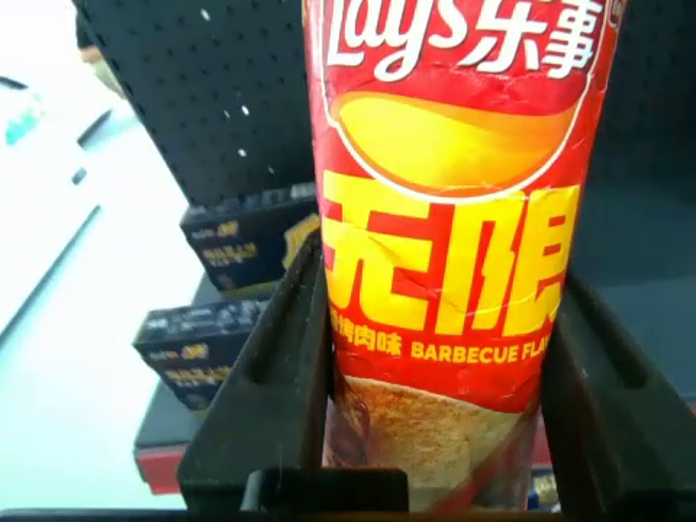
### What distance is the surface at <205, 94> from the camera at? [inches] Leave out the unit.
20

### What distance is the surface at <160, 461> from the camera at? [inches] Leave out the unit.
17

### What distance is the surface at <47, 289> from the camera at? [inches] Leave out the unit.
85

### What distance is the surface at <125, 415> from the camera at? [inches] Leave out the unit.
64

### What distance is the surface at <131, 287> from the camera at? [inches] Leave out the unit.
81

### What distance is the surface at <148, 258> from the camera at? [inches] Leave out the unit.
85

